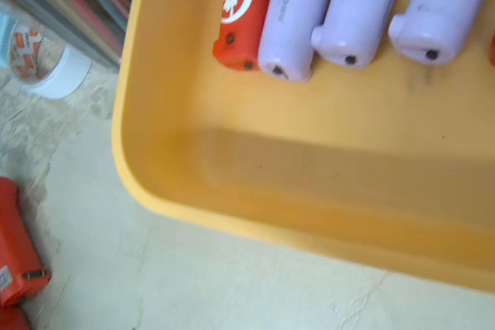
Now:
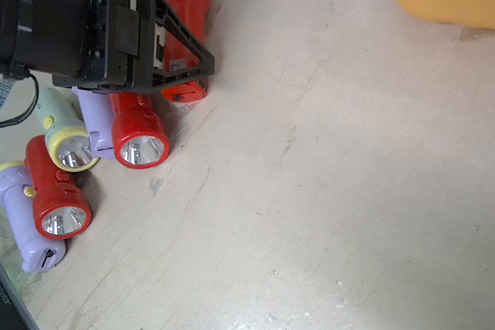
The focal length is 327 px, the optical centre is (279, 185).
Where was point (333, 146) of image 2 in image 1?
[177, 316]
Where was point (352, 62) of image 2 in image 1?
[177, 228]
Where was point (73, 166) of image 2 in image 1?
out of view
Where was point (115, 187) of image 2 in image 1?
out of view
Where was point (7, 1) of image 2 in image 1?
moved
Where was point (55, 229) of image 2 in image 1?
out of view
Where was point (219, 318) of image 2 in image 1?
out of view
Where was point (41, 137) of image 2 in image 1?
out of view
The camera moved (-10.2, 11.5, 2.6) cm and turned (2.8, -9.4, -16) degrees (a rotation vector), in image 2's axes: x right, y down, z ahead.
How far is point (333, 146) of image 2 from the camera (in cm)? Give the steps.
Same point in image 1: (177, 316)
Lens distortion: small, but non-square pixels can throw off triangulation
Depth by eye: about 23.6 cm
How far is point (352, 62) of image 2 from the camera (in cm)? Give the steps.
Same point in image 1: (177, 228)
Lens distortion: small, but non-square pixels can throw off triangulation
Depth by eye: about 24.8 cm
